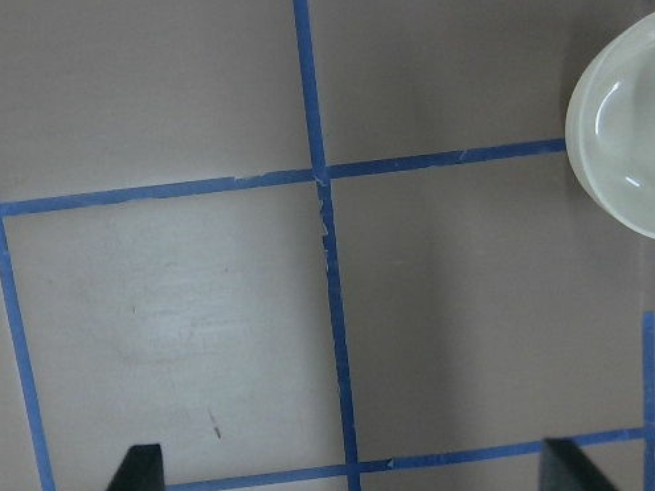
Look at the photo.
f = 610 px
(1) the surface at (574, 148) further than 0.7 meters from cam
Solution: no
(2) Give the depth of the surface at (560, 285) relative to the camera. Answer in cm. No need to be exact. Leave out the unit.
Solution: 48
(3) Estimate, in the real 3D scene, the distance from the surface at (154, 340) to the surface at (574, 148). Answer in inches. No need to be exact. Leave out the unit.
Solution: 13
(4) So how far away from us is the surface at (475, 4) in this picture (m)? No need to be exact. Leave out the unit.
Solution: 0.43
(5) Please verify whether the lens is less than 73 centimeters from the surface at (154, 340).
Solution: yes
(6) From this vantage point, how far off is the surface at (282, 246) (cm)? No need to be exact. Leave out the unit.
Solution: 46
